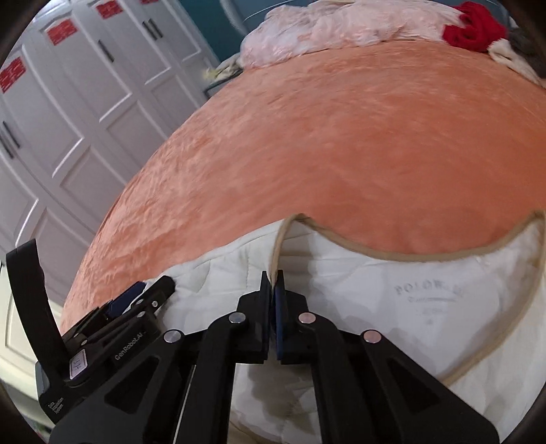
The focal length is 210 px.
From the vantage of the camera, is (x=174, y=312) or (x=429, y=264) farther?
(x=174, y=312)

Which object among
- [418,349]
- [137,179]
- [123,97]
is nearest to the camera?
[418,349]

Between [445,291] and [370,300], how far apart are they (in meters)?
0.04

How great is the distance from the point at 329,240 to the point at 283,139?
173 millimetres

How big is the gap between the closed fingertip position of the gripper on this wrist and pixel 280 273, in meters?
0.02

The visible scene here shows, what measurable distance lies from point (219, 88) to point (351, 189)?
1557mm

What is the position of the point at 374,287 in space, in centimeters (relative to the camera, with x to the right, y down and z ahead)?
(5.6, 3.7, 10.3)

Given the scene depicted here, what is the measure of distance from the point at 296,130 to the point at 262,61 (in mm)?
807

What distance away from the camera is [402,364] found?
4.8cm

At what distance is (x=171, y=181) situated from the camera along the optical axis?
13.37 inches

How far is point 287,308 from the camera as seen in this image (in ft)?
0.28

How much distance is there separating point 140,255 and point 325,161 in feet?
0.85

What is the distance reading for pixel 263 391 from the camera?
0.283 feet

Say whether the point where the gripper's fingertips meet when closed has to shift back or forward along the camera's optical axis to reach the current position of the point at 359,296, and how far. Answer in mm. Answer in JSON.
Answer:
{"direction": "back", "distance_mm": 26}

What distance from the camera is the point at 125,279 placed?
22.7 centimetres

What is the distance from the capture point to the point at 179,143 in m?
0.48

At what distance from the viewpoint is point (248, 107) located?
0.42m

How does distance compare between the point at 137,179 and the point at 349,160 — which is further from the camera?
the point at 137,179

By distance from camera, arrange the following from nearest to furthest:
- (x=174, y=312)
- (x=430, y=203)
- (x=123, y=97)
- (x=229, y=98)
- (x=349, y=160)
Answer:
1. (x=430, y=203)
2. (x=174, y=312)
3. (x=349, y=160)
4. (x=229, y=98)
5. (x=123, y=97)

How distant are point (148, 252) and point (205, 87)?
5.270ft

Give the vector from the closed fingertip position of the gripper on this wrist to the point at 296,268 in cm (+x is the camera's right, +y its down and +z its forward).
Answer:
(1.4, -0.7, 0.3)

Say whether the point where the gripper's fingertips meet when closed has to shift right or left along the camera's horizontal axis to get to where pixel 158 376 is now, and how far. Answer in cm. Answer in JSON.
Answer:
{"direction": "left", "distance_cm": 3.5}

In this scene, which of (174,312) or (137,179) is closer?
(174,312)

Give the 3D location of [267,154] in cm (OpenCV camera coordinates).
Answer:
(-0.7, -8.3, 25.2)

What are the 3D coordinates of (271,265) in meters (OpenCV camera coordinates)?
(-0.001, 0.024, 0.114)

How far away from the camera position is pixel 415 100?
0.653 feet

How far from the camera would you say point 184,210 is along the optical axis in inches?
10.09
